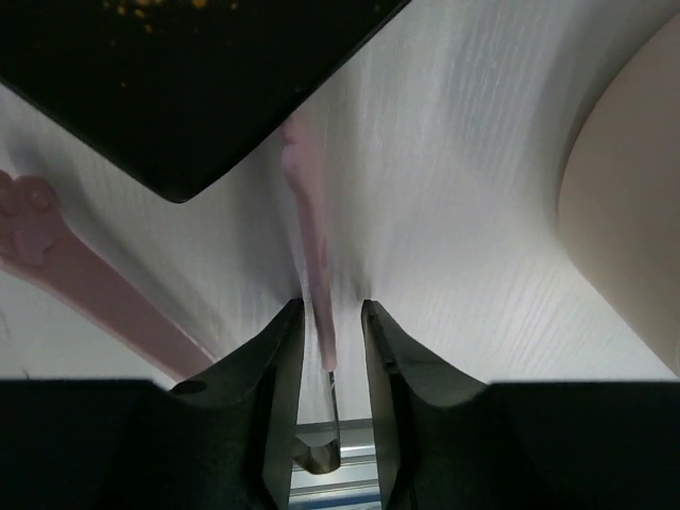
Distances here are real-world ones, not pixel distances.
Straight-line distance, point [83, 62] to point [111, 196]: 4.6 cm.
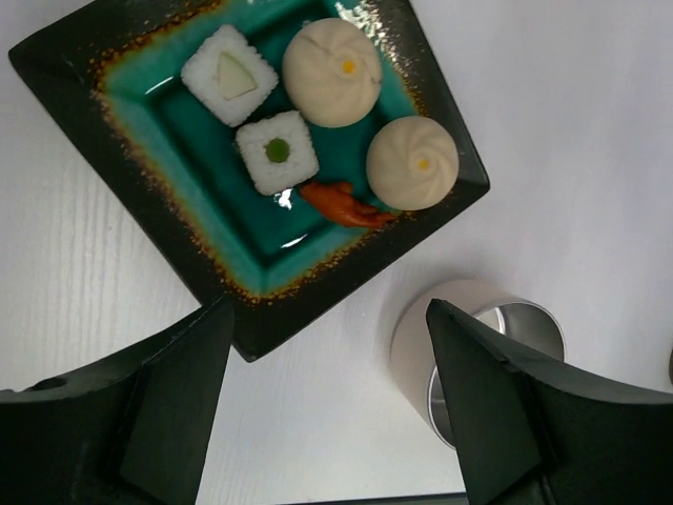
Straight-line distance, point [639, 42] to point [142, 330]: 44.3 cm.
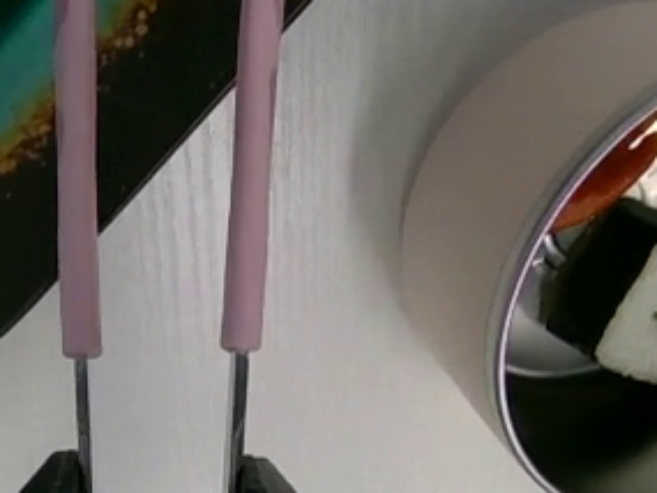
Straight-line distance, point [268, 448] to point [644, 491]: 10.1 cm.
